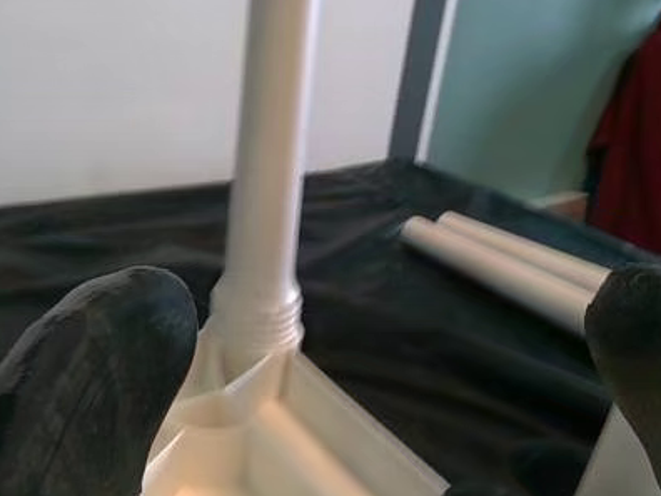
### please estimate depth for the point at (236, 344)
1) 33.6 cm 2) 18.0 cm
1

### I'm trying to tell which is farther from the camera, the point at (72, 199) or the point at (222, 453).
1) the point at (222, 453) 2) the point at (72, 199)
2

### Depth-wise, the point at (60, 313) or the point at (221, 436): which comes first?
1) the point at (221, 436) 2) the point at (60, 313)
2

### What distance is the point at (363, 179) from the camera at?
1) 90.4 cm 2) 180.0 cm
1

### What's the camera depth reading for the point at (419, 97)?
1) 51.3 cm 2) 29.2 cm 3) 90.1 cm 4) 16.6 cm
3

